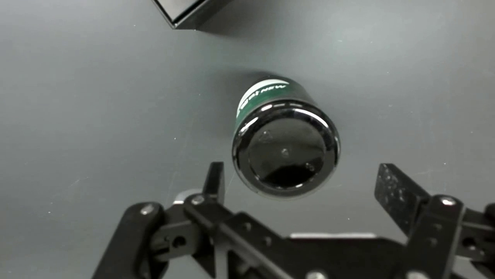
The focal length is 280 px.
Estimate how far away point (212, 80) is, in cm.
26.5
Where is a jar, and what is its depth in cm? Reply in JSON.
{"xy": [286, 148], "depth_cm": 16.5}
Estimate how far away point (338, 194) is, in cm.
30.7
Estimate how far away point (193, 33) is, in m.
0.250
